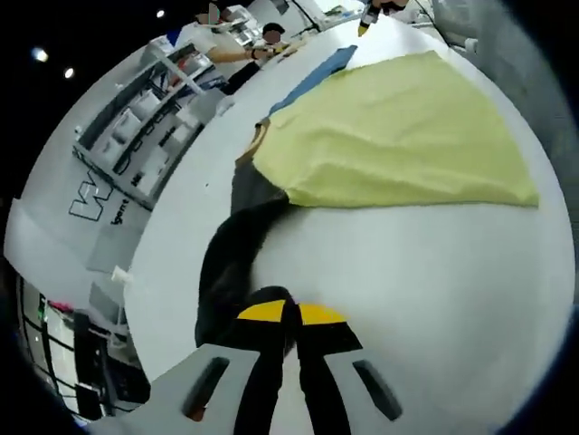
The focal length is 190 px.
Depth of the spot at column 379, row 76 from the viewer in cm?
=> 25.1
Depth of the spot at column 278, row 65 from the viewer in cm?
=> 87.0
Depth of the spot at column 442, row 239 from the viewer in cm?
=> 10.9
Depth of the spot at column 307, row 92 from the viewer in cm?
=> 35.3
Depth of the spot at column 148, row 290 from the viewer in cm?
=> 36.0
